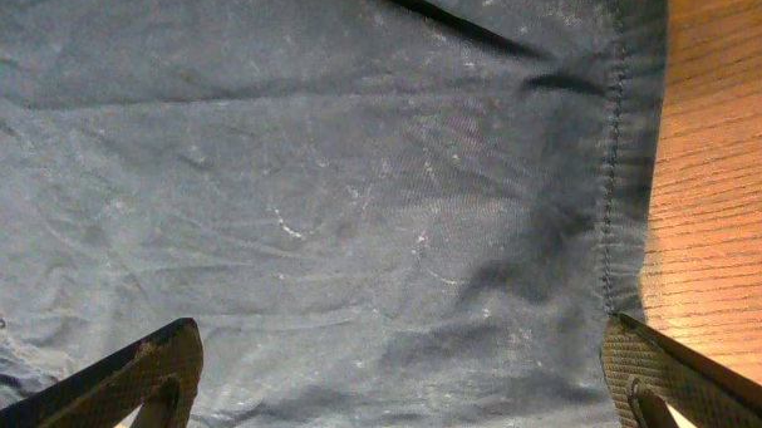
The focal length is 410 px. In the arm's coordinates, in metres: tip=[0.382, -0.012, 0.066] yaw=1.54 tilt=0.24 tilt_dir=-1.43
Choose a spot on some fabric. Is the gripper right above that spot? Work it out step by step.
Fabric: at (328, 158)
Spot straight below the gripper: (446, 201)
Error right in the image ≈ -0.049 m
Error up in the image ≈ 0.013 m
Image right, in the arm's axes = (cos(yaw), sin(yaw)) = (cos(1.54), sin(1.54)) = (0.031, 1.000)
Image up, in the arm's axes = (-sin(yaw), cos(yaw)) = (-1.000, 0.031)
Move = error right × image right + error up × image up = -0.049 × (0.031, 1.000) + 0.013 × (-1.000, 0.031) = (-0.015, -0.049) m
Goal = tip + move = (0.382, -0.012) + (-0.015, -0.049) = (0.367, -0.061) m
Distance to move = √((-0.015)² + (-0.049)²) = 0.051 m
Lined up (within 0.02 m)? 0.051 ≥ 0.02, so no
